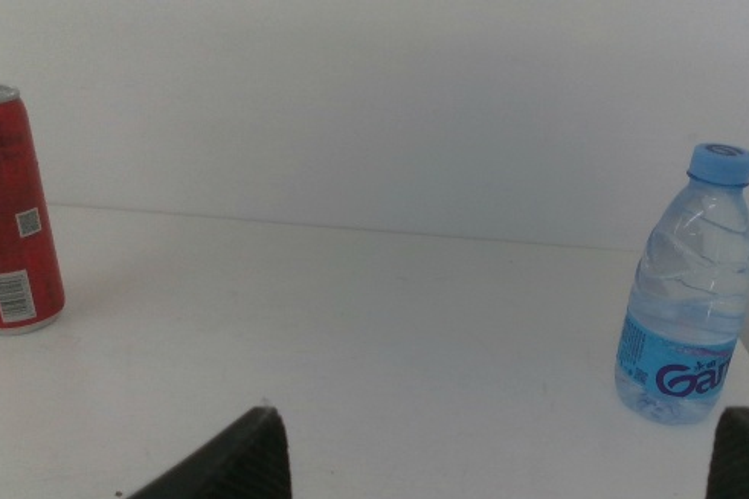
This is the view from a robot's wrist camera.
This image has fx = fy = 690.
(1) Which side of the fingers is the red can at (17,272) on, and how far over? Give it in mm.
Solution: Roughly 285 mm left.
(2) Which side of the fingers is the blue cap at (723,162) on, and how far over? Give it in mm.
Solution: Roughly 122 mm right.
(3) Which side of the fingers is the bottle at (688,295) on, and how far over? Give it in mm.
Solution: Roughly 115 mm right.
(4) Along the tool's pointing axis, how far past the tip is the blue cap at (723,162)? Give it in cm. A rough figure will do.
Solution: About 24 cm along the axis.
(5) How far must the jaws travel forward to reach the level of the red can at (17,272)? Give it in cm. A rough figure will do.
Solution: 30 cm forward.
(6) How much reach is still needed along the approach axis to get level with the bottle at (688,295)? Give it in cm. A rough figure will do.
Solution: 25 cm forward.
